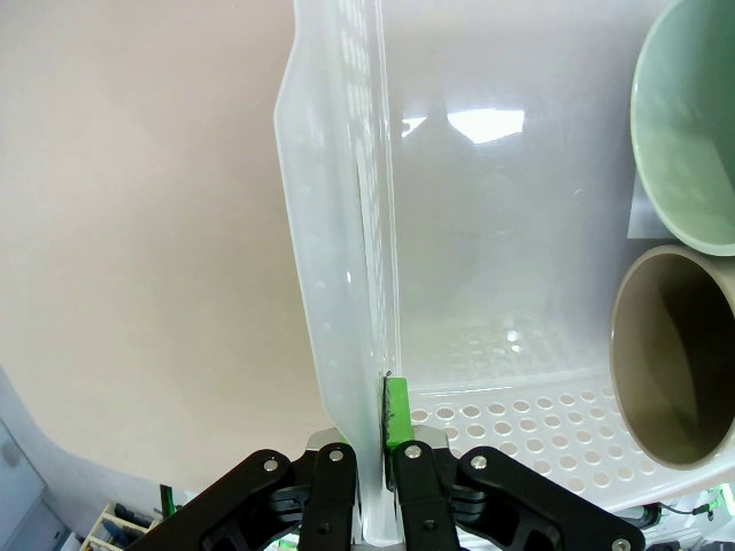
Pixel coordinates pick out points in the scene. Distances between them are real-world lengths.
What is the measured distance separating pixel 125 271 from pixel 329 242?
0.200 meters

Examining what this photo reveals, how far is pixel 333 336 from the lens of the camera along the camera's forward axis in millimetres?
93

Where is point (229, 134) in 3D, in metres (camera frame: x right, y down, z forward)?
(-0.066, -0.069, 0.182)

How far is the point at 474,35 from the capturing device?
0.146 m

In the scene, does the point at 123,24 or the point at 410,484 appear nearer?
the point at 410,484

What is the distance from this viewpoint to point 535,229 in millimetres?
181

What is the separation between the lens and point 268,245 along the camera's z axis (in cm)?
20.7

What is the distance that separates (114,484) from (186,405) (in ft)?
9.740

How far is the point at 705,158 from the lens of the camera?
147 mm

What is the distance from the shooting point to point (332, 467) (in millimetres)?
96

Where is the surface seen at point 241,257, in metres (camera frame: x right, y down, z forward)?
(-0.066, -0.012, 0.212)

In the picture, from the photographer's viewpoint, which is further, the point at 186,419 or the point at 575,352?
the point at 186,419

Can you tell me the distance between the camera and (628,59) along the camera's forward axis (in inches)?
5.41

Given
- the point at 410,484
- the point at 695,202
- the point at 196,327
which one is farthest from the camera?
the point at 196,327

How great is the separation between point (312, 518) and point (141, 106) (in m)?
0.202

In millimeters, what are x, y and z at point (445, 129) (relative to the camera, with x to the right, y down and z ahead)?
(33, -65, 168)

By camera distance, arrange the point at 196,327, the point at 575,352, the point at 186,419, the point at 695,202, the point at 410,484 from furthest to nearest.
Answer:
the point at 186,419 → the point at 196,327 → the point at 575,352 → the point at 695,202 → the point at 410,484

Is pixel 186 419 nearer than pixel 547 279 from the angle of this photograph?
No

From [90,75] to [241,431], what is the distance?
0.254 m

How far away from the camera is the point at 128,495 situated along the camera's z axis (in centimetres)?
234.8

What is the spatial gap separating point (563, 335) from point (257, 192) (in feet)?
0.572

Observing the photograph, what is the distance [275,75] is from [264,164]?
4.3 centimetres

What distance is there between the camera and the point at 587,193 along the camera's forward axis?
0.556ft
